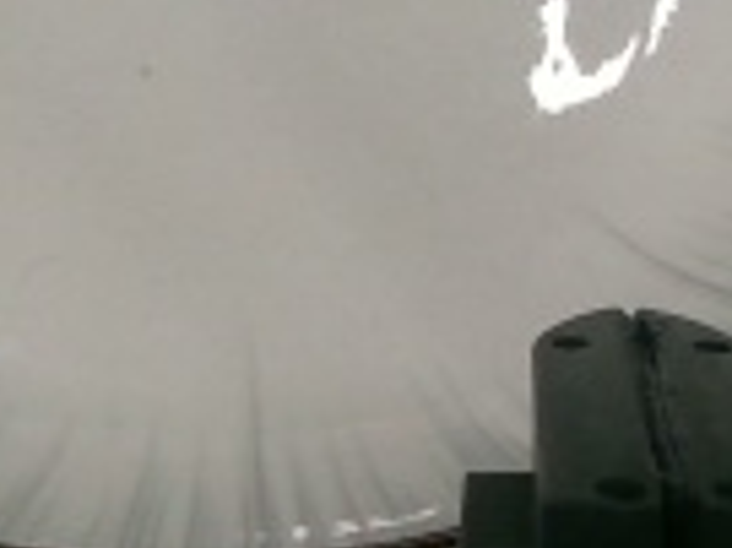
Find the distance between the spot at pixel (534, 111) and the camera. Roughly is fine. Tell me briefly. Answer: I'd say 18cm.
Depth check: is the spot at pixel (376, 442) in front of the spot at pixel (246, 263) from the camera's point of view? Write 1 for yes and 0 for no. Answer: 1
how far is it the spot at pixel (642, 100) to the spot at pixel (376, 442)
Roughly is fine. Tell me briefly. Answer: About 7cm apart.
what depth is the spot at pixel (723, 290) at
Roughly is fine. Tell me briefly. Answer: It's about 16cm away.
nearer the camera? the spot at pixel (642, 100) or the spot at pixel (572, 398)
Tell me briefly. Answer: I'd say the spot at pixel (572, 398).
